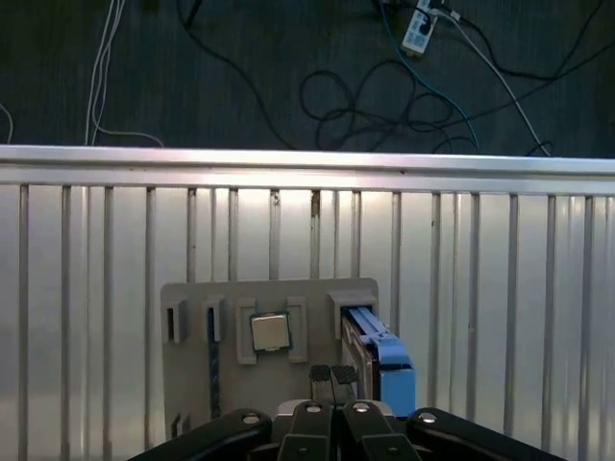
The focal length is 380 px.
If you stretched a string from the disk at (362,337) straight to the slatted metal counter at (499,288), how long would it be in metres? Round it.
0.21 m
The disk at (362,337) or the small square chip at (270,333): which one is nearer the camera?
the disk
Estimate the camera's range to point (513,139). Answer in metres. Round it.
1.23 m
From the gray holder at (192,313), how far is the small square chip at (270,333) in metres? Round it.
0.08 m
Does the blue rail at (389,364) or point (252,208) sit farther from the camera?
point (252,208)
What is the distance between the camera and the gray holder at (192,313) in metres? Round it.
0.36 m
